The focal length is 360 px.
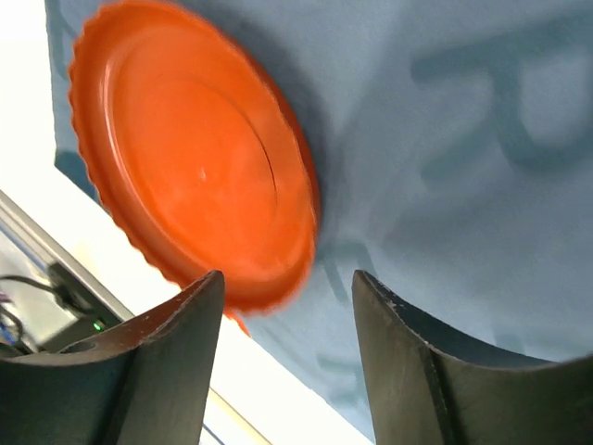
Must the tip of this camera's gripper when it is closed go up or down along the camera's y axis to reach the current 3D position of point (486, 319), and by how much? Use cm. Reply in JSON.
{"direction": "down", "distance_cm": 2.1}

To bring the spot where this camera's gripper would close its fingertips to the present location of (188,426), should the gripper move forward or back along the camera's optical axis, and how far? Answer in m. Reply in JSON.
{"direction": "back", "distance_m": 0.050}

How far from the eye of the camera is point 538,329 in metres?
0.15

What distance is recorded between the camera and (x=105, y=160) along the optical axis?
9.53 inches

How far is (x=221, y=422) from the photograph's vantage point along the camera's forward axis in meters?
0.40

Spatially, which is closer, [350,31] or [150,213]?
[350,31]

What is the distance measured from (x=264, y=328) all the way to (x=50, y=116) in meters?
0.23

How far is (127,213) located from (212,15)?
0.15 metres

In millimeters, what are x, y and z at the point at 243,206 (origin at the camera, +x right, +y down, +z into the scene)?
(-30, -11, 206)

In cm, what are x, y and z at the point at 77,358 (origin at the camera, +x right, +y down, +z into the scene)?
(-3.8, 2.3, 6.2)

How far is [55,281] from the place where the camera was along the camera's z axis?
43.3 centimetres

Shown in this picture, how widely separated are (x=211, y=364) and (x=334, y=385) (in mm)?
143

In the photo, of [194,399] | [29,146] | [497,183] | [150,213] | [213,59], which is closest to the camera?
[194,399]

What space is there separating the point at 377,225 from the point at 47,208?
35.5 centimetres

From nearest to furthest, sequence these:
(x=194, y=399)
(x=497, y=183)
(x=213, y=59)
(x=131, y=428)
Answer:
(x=131, y=428)
(x=194, y=399)
(x=497, y=183)
(x=213, y=59)

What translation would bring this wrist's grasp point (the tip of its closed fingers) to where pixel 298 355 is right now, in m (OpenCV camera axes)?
(0.005, 0.070, 0.102)

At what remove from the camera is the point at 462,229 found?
0.476 ft

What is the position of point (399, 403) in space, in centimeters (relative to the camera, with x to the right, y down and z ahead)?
(2.5, 4.3, 8.6)

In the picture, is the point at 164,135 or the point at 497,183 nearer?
the point at 497,183

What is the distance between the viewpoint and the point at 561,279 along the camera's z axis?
0.13 m

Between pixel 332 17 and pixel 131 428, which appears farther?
pixel 332 17

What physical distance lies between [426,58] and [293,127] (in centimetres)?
5.9

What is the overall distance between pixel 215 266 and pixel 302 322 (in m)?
0.07

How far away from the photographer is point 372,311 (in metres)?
0.12

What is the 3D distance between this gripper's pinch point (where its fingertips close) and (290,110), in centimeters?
7.2

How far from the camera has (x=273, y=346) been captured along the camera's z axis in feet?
0.86

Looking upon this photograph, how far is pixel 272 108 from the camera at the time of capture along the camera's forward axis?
16.5cm
